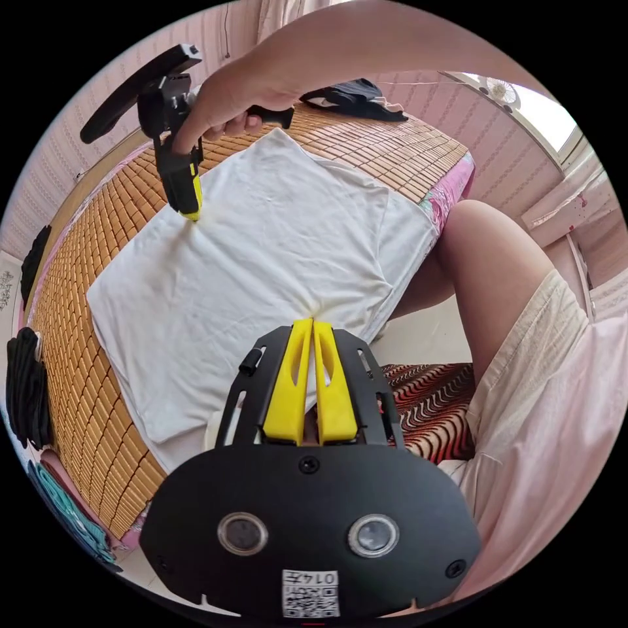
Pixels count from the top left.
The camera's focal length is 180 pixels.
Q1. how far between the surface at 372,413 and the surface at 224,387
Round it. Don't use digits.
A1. sixteen centimetres

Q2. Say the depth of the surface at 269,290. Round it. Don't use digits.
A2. nineteen centimetres

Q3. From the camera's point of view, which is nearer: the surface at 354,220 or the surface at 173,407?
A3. the surface at 173,407

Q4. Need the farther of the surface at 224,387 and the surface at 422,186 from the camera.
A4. the surface at 422,186

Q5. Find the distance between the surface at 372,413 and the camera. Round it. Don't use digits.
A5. seven centimetres

